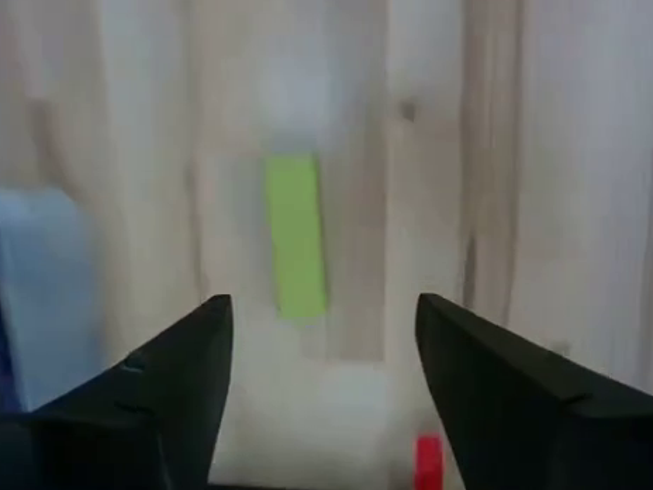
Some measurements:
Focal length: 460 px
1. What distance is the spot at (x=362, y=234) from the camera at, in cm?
22.7
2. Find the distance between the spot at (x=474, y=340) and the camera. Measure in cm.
8.3
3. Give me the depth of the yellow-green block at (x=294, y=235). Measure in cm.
21.6
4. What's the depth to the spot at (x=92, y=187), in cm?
23.3
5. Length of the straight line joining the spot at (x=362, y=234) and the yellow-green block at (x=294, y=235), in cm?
3.4
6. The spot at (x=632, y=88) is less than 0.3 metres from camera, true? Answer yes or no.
yes
